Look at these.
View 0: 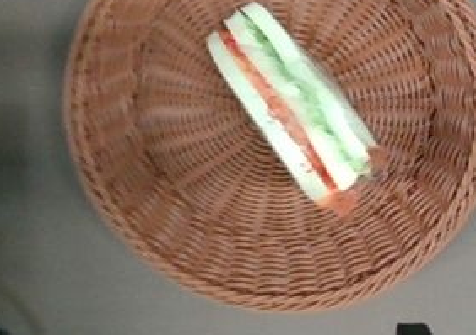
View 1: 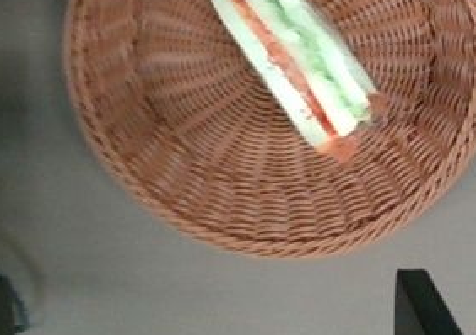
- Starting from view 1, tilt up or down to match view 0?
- Up.
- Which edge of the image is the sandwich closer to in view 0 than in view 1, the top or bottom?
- Bottom.
